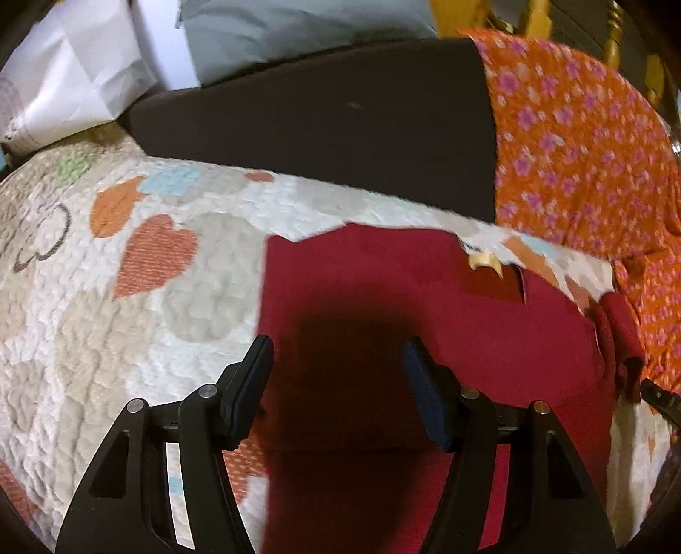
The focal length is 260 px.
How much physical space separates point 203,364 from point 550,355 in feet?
0.989

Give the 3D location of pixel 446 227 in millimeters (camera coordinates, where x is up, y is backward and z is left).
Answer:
(62, -294, -133)

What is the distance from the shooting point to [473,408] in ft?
0.217

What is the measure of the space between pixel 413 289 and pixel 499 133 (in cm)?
26.3

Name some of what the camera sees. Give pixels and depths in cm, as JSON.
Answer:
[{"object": "heart-patterned quilt", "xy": [128, 319], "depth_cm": 15.7}, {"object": "dark red garment", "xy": [426, 299], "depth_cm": 20.2}]

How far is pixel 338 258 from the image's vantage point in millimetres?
210

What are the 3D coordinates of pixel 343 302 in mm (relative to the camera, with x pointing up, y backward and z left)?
(-17, -186, -5)

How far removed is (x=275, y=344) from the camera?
0.157m

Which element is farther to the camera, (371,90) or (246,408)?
(371,90)

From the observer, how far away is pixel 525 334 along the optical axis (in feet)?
0.642

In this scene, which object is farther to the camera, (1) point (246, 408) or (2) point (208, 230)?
(2) point (208, 230)

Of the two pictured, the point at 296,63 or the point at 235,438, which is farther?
the point at 296,63

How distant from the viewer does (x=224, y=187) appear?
26.9 cm

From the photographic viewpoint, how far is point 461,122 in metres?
0.266

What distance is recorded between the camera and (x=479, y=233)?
303 millimetres

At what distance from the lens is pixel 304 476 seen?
0.376ft

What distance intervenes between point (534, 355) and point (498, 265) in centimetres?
10.6

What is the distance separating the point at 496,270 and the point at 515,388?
12.9 cm
